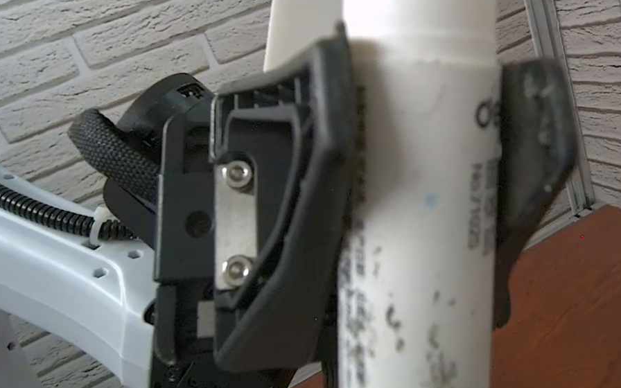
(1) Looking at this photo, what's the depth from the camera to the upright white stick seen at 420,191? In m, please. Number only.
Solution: 0.060
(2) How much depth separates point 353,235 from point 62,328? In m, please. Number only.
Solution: 0.201
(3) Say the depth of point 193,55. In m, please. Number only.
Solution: 0.665
